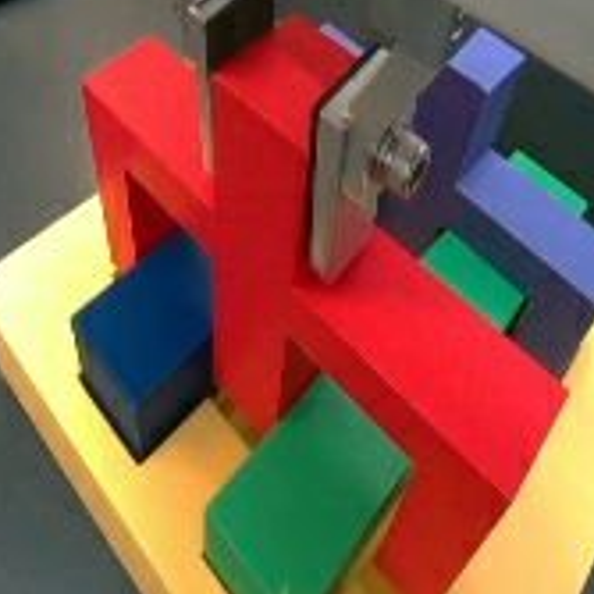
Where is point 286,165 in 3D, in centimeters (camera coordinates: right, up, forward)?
(-0.3, 2.2, 12.4)

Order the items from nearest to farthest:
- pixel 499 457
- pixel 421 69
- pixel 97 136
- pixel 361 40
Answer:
pixel 421 69 → pixel 499 457 → pixel 97 136 → pixel 361 40

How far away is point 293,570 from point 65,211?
0.234 metres

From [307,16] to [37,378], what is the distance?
327 mm

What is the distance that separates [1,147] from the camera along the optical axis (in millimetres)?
340

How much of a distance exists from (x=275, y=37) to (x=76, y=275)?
13.6 cm

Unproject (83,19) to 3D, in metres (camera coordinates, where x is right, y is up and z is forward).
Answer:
(-0.165, 0.161, 0.419)

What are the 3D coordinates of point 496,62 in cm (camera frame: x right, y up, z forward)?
(7.4, 6.6, 21.4)

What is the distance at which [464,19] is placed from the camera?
0.098 metres

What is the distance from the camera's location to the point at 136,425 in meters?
0.183

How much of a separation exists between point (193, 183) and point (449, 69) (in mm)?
107

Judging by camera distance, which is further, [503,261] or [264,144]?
[503,261]

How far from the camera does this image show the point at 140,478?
0.193 meters

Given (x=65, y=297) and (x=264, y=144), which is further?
(x=65, y=297)

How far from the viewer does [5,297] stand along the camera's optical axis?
0.221 m

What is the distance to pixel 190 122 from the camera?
171 mm

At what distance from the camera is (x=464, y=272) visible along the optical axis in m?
0.227

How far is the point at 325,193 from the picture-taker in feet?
0.397

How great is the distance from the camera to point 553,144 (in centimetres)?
35.1

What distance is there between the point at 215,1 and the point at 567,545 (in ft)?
0.603

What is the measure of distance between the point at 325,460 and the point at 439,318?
55 millimetres

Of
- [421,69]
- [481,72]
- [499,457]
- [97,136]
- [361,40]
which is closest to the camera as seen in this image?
[421,69]

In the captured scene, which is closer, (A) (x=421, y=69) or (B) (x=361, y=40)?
(A) (x=421, y=69)
